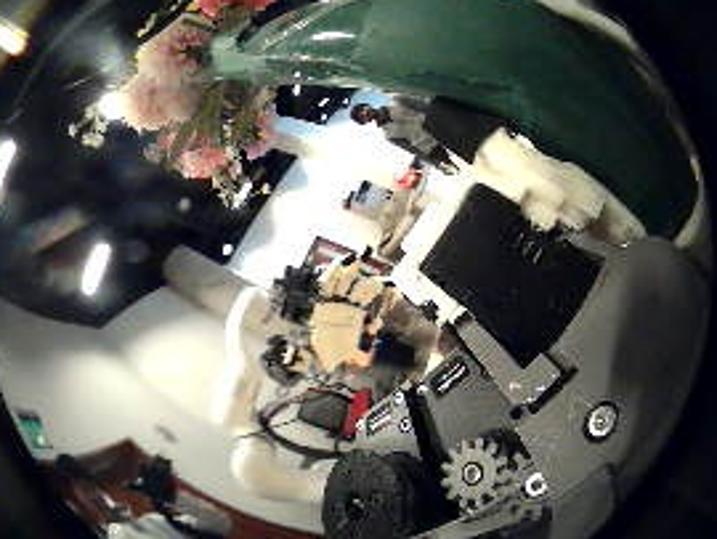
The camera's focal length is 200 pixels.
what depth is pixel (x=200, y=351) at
About 1.78 metres.
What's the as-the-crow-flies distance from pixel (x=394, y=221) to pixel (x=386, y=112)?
Around 3.07 metres.
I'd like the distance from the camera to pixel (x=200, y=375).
Approximately 1.54 metres.
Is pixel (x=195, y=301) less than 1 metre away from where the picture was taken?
No.
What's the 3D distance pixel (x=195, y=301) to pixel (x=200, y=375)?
My estimate is 1.18 metres.
